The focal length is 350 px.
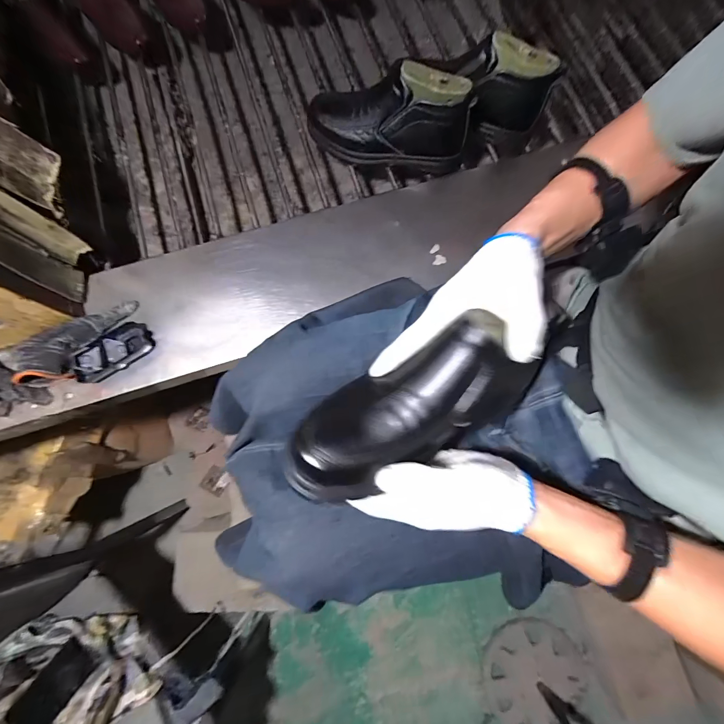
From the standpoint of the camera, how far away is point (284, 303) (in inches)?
22.06

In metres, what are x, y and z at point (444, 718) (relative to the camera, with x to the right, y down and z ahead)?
(0.238, 1.030, 1.011)

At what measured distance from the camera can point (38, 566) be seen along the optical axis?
630 millimetres

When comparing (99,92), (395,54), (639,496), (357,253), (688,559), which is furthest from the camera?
(395,54)

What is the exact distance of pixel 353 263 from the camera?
575mm

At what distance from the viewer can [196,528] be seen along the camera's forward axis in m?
1.058

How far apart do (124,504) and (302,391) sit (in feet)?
3.530

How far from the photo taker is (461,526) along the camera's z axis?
0.302 metres

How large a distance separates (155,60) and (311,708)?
1721mm

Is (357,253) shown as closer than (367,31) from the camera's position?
Yes

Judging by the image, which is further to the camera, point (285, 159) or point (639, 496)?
point (285, 159)

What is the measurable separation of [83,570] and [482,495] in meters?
0.832

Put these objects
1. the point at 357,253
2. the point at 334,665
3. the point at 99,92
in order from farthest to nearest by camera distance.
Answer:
the point at 334,665 → the point at 99,92 → the point at 357,253

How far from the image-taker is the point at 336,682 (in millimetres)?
1015

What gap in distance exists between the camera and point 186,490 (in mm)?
1121

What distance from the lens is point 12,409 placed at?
20.41 inches

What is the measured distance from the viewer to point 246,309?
21.94 inches

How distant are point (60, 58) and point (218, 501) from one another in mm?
1119

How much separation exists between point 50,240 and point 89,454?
0.536 m

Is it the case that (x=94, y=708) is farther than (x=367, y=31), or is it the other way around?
(x=367, y=31)

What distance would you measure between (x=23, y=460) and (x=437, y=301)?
38.29 inches

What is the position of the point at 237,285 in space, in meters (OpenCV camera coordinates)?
(-0.202, -0.123, 0.564)

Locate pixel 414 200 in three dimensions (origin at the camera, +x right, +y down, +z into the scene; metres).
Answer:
(0.091, -0.277, 0.599)
